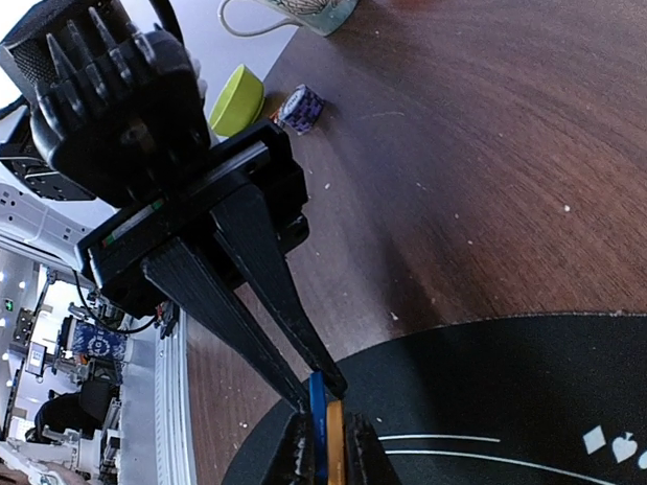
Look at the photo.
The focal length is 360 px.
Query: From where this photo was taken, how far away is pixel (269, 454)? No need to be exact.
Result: 0.20 m
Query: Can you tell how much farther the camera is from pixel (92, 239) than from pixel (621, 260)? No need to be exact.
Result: 0.03 m
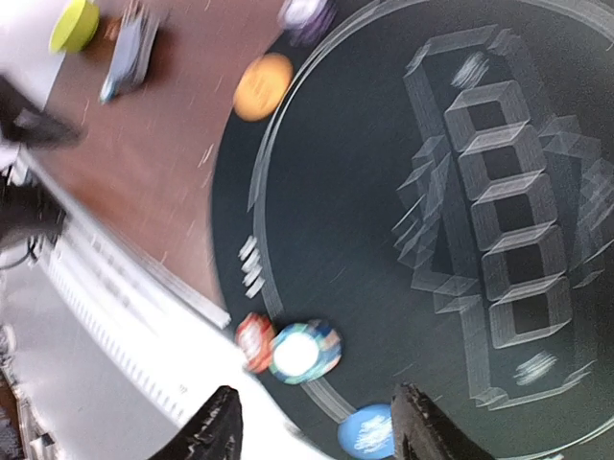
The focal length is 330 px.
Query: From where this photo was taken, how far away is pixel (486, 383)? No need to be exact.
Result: 0.19 m
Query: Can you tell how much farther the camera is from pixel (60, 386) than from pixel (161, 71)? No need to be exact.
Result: 0.07 m
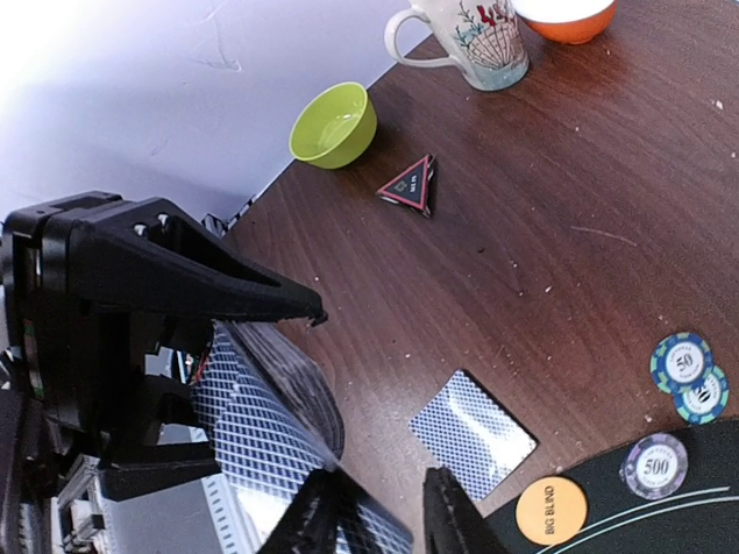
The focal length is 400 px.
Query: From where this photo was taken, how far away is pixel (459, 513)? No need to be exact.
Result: 0.07 m
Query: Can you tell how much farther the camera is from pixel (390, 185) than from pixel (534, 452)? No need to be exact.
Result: 0.15 m
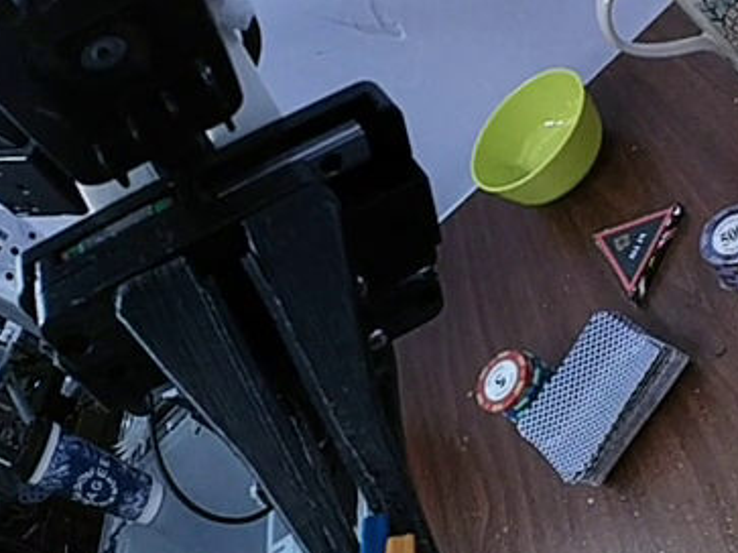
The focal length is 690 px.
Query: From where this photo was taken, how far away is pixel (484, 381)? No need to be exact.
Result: 0.42 m
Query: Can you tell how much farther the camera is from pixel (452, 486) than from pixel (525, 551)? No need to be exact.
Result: 0.08 m
